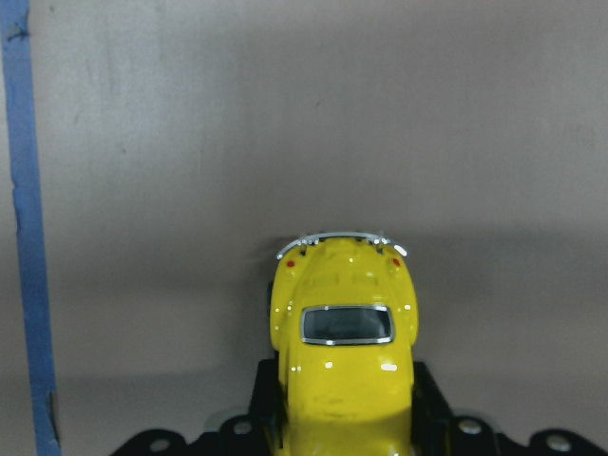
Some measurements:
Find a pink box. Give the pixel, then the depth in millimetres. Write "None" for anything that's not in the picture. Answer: None
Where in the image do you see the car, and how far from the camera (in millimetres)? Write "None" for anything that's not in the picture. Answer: 342,343, 123 mm
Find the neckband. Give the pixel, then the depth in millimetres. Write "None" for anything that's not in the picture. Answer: None
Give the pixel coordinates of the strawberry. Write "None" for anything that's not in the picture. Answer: None
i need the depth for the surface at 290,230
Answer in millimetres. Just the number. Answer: 154
